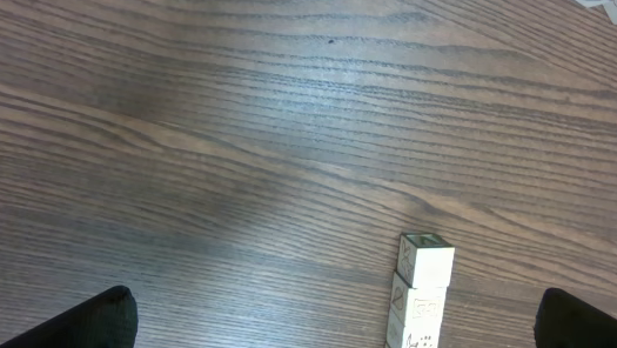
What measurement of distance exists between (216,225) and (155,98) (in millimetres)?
90

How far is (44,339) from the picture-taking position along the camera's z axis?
0.069 m

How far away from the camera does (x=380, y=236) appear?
11.28 inches

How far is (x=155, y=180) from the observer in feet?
0.821

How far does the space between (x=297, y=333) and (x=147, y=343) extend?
10.6cm

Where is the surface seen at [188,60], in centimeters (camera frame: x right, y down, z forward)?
(-7.4, -7.0, 24.0)

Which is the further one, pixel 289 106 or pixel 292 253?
pixel 292 253

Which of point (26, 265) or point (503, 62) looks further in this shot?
point (503, 62)

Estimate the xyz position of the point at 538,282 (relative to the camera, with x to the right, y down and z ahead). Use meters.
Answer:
(0.203, 0.096, 0.323)

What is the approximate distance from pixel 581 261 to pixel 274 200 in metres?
0.282

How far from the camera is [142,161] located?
24.7 centimetres

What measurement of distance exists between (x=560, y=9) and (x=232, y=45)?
0.804 feet

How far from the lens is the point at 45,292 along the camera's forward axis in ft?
0.828

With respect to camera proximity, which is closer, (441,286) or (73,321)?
(73,321)

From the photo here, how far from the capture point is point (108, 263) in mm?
256

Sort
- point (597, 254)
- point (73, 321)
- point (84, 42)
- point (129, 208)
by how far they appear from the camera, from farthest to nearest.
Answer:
point (597, 254), point (129, 208), point (84, 42), point (73, 321)

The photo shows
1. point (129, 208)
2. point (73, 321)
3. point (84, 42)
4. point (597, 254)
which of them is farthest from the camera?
point (597, 254)

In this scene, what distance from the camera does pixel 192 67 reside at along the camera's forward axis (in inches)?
9.49

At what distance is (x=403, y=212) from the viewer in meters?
0.286

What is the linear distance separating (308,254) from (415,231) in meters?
0.085

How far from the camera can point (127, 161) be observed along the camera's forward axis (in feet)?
0.805

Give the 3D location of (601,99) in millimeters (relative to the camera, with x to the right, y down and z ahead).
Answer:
(241, -62, 298)
